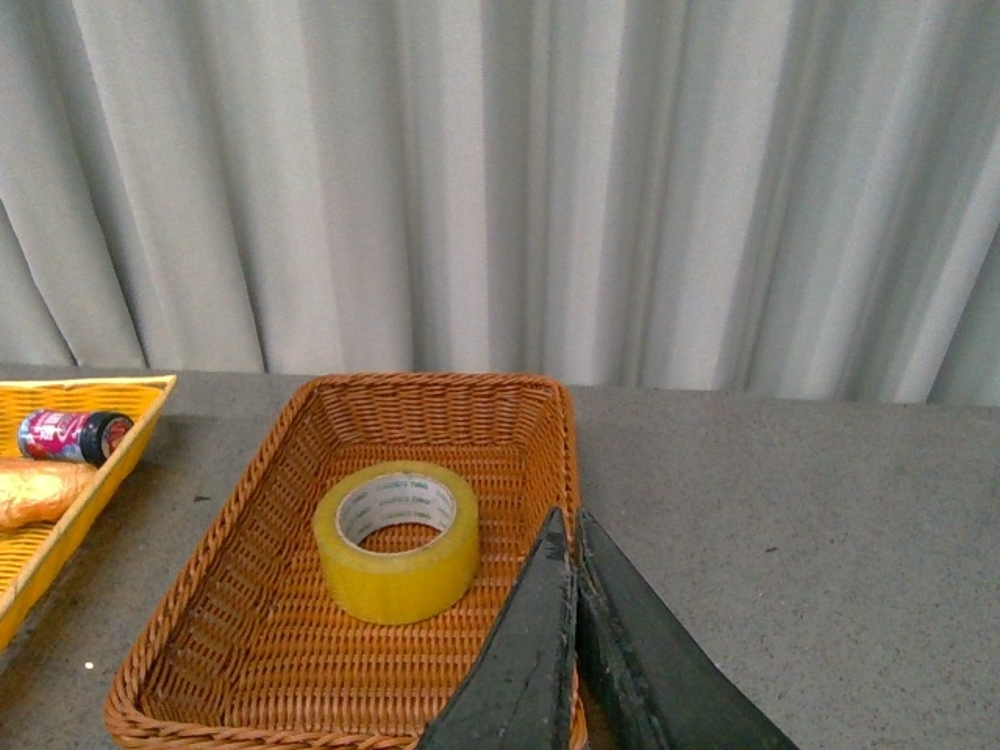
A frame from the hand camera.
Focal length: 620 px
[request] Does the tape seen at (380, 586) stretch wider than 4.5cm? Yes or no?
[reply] yes
